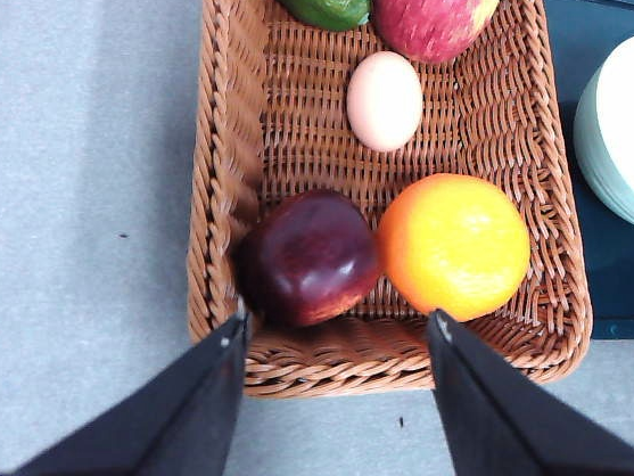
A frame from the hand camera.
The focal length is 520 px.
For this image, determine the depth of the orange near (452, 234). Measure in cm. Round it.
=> Depth: 25 cm.
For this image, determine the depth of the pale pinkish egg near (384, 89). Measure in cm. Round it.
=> Depth: 29 cm.
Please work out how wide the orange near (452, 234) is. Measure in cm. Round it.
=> Probably around 7 cm.
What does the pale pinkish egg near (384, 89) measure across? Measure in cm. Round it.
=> Best guess: 4 cm.
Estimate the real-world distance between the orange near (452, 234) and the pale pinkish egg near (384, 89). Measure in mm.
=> roughly 92 mm
